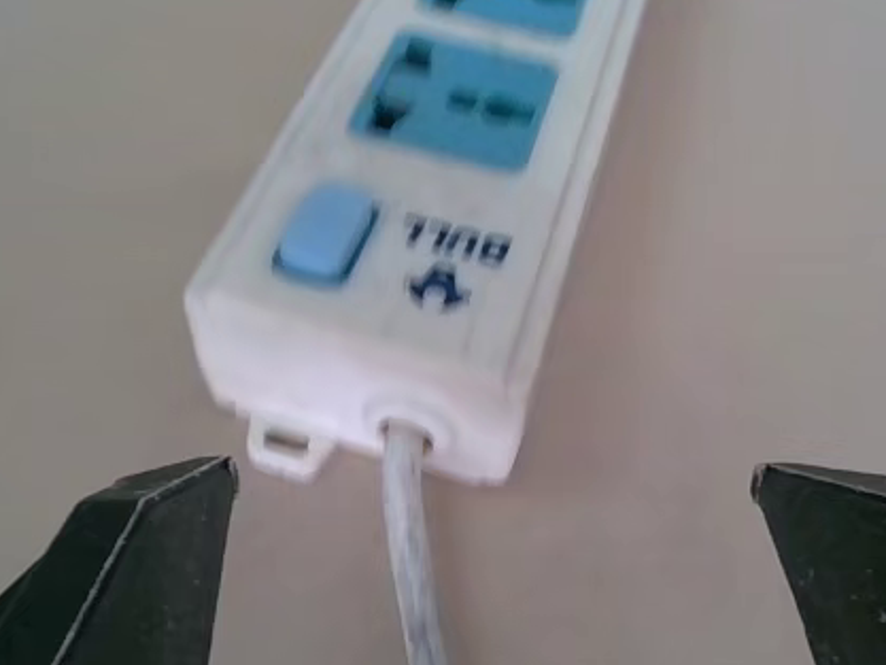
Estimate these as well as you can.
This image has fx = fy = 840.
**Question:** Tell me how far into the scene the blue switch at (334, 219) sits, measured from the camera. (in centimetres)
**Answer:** 14cm.

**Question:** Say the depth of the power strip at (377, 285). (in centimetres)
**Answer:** 14cm.

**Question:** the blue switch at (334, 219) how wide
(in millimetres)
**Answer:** 13mm.

